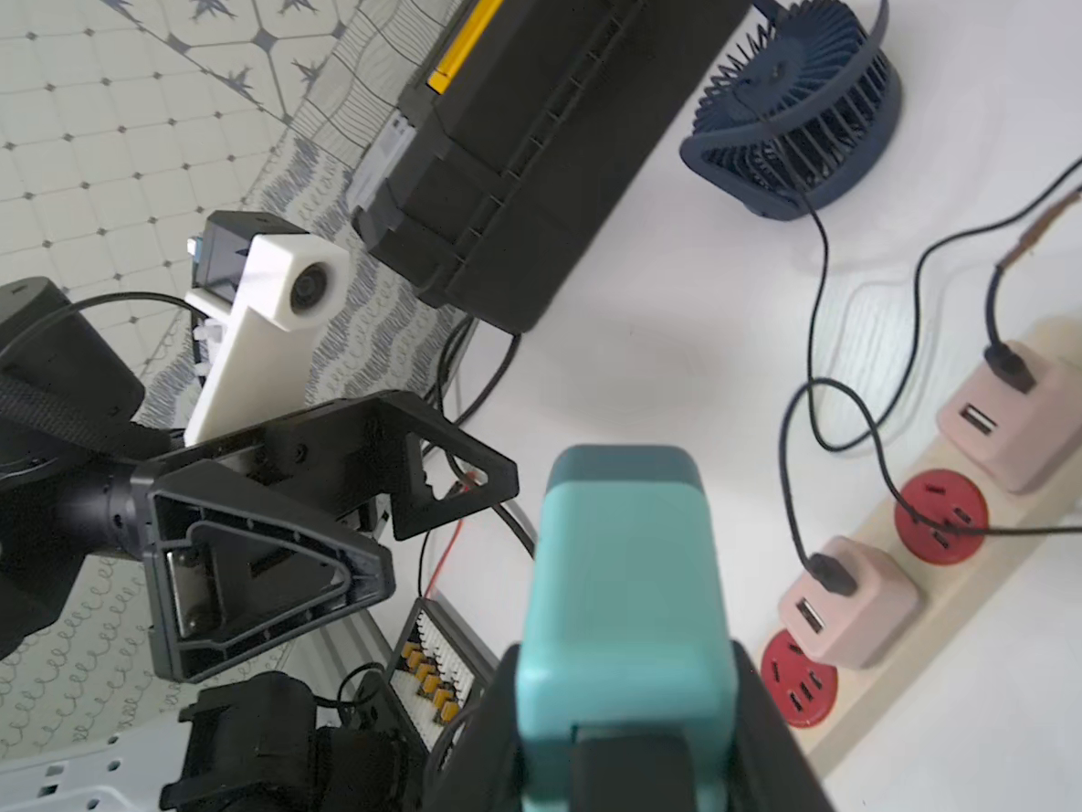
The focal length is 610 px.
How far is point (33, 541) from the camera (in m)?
0.258
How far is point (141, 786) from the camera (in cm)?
36.8
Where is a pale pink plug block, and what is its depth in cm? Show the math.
Location: (842, 627)
Edge pixels: (806, 654), (890, 556)
Size in pixels = √((890 − 806)² + (654 − 556)²) = 129 px
True size ≈ 5.2 cm
Depth = focal length × true size ÷ size in pixels = 610 × 5.2 ÷ 129 = 24.6 cm
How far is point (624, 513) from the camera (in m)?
0.089
